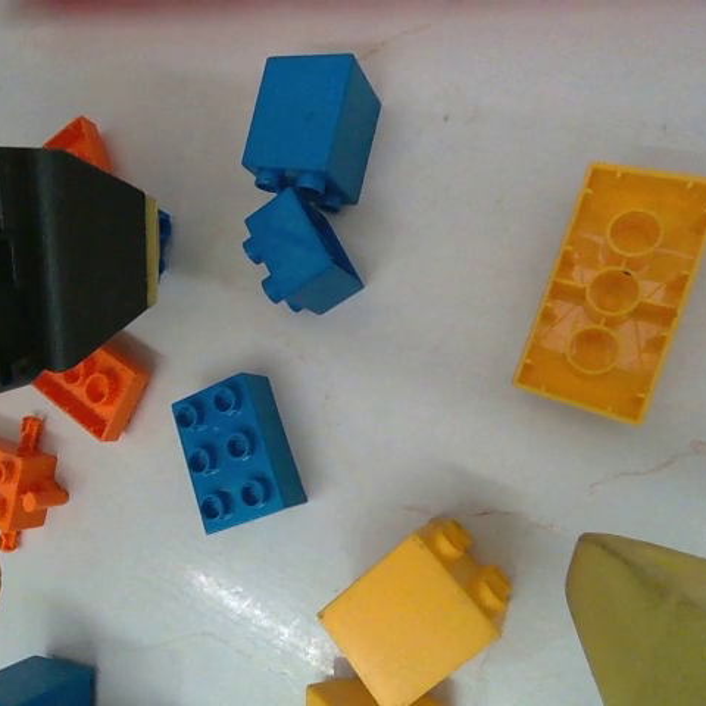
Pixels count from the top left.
**Question:** From the camera's view, which side of the blue brick at (240, 462) should you push, right or left, to slide it away from the yellow brick at (427, 609)?
**Answer:** right

**Question:** A scan reads the image's pixels row by row starting from the bottom. Which does it reach first, the yellow brick at (427, 609) or the blue brick at (240, 462)?
**Answer:** the yellow brick

**Question:** Suppose the picture is spun 180°: on which side of the blue brick at (240, 462) does the yellow brick at (427, 609) land, left or right?
**Answer:** left

